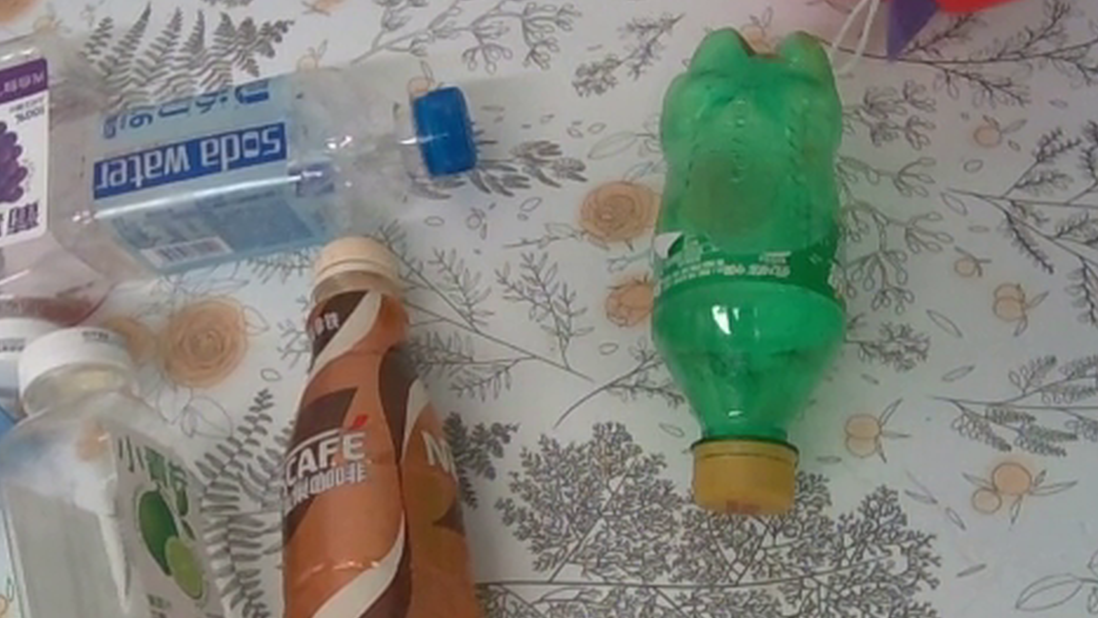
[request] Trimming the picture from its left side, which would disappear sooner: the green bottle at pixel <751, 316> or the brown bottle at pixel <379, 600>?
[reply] the brown bottle
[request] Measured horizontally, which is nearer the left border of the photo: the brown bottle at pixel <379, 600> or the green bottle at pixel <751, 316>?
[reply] the brown bottle
